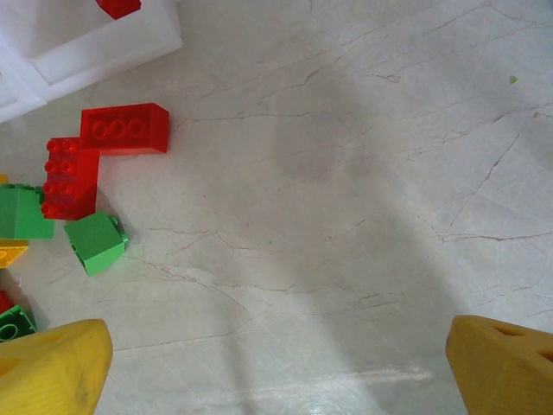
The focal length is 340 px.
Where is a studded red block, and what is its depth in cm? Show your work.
Position in the image: (70, 188)
Edge pixels: (67, 219), (74, 137)
Apparent size = √((74 - 67)² + (219 - 137)²) = 82 px
Actual size ≈ 6.2 cm
Distance = focal length · actual size / apparent size = 340 · 6.2 / 82 = 25.7 cm
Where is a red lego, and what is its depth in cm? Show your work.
Position in the image: (123, 130)
Edge pixels: (81, 131), (169, 127)
Apparent size = √((169 - 81)² + (131 - 127)²) = 88 px
Actual size ≈ 6.7 cm
Distance = focal length · actual size / apparent size = 340 · 6.7 / 88 = 25.9 cm
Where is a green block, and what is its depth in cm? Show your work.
Position in the image: (97, 239)
Edge pixels: (87, 217), (111, 265)
Apparent size = √((111 - 87)² + (265 - 217)²) = 54 px
Actual size ≈ 3.9 cm
Distance = focal length · actual size / apparent size = 340 · 3.9 / 54 = 24.6 cm
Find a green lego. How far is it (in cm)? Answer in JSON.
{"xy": [15, 324], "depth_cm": 27.0}
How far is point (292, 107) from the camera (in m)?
0.226
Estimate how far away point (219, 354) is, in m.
0.229
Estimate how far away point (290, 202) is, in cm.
22.2
